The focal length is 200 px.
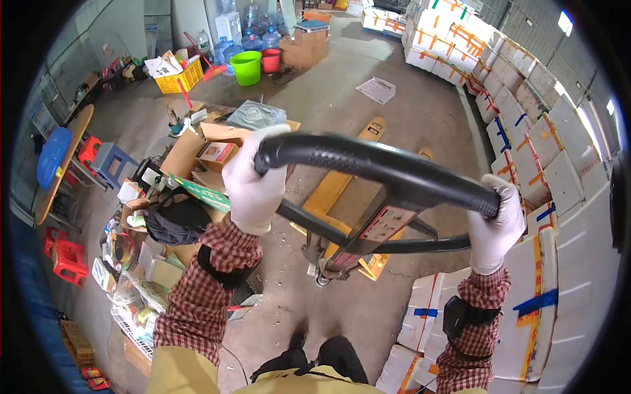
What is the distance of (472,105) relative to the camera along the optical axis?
2.263 meters

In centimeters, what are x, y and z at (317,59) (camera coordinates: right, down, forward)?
(0.3, -188.5, 219.3)

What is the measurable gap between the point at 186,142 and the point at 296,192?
0.870 meters

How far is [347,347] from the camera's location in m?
0.647

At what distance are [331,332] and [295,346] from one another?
0.954 feet

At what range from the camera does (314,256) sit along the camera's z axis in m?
1.092

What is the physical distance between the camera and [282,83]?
1962 millimetres

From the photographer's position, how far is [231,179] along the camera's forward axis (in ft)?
0.649

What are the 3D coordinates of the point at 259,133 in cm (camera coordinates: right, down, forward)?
(-6.0, -7.0, 19.3)

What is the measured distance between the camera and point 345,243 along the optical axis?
15.26 inches

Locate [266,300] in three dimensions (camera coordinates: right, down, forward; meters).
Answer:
(-0.323, 0.620, 1.143)

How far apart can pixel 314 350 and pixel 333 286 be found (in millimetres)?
467

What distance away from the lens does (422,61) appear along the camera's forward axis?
212.8 cm

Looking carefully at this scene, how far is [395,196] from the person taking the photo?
0.191 meters

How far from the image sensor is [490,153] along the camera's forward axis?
5.865 feet

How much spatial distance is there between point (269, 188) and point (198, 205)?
2.935 ft

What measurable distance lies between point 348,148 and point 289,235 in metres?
1.182

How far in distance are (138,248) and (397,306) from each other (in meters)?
1.638
